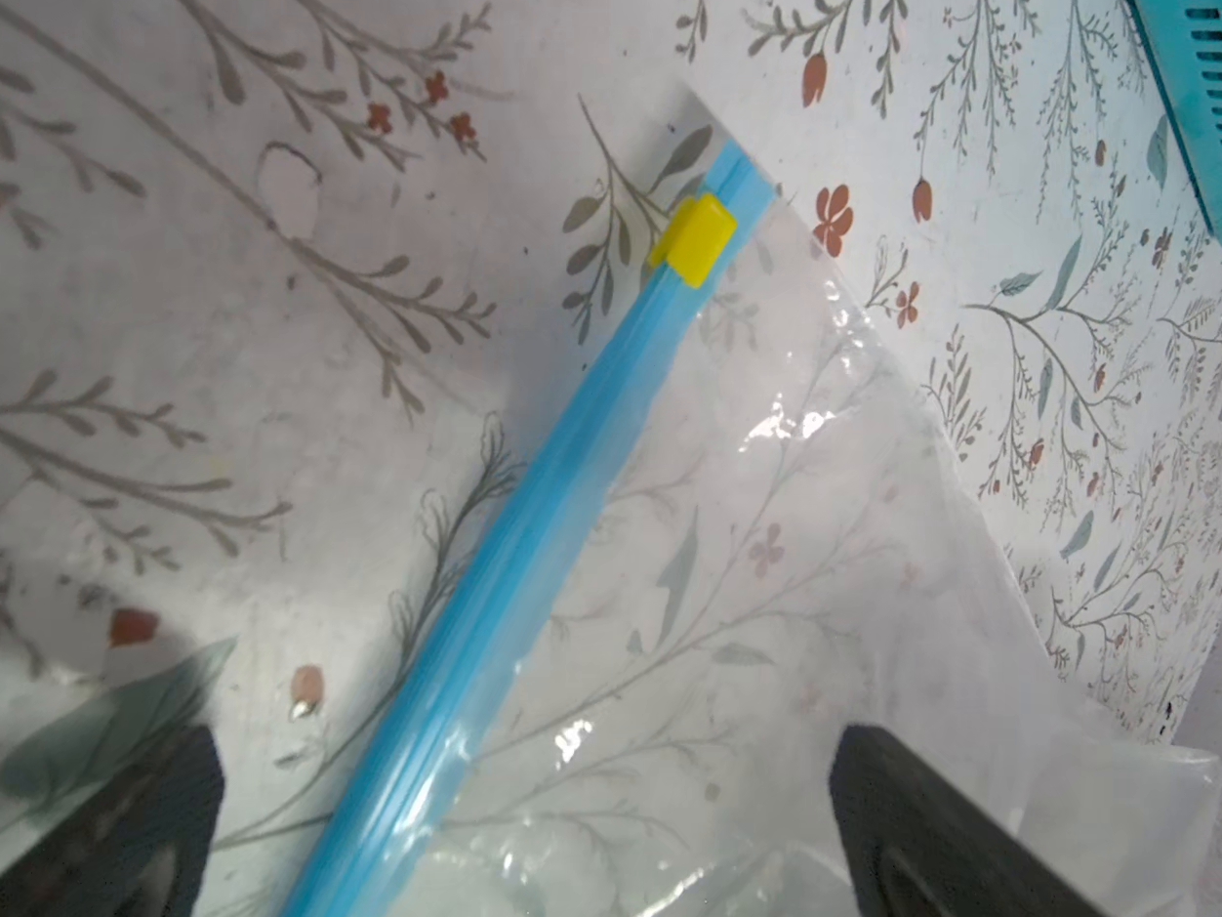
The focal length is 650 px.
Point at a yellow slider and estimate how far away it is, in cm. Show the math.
Position in the image: (695, 243)
Edges: (675, 271), (720, 200)
Size in pixels = √((720 − 675)² + (271 − 200)²) = 84 px
True size ≈ 1.5 cm
Distance from the camera = focal length × true size / size in pixels = 650 × 1.5 / 84 = 11.6 cm
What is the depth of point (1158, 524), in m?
0.381
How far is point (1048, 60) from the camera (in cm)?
19.4
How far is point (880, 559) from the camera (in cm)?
20.8
